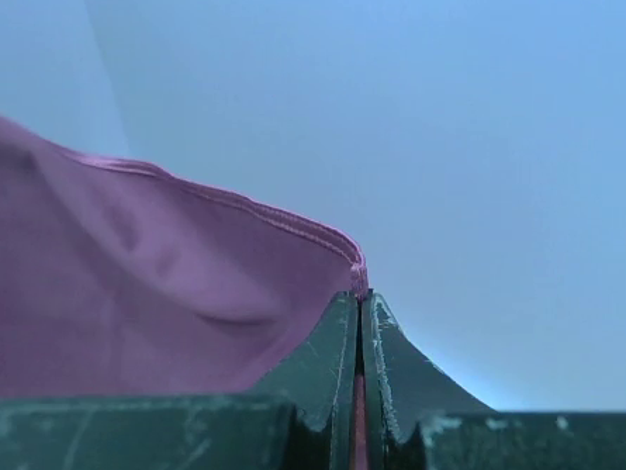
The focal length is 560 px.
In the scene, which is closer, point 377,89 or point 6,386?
point 6,386

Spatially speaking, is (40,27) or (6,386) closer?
(6,386)

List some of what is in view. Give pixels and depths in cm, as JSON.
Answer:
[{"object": "hem", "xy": [259, 211], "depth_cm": 23.9}]

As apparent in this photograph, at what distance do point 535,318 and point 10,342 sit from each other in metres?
0.410

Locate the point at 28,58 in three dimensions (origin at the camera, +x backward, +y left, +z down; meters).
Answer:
(-0.710, 0.347, -0.217)

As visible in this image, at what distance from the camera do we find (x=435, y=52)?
1.356 feet

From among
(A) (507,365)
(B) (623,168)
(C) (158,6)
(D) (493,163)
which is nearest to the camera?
(B) (623,168)

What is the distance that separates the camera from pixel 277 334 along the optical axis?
24.5 centimetres

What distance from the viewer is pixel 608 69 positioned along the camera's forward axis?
0.335 m

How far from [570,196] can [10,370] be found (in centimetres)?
38.0

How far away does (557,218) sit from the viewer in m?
0.417

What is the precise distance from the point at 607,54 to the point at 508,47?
6.7 centimetres

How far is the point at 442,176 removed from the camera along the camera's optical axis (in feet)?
1.560

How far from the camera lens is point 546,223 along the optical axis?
1.397 ft

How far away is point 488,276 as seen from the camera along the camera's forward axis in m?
0.502

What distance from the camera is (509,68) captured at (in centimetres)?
37.9

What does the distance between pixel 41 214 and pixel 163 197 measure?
79mm

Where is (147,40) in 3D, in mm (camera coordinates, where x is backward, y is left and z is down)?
(-675, 195, -231)
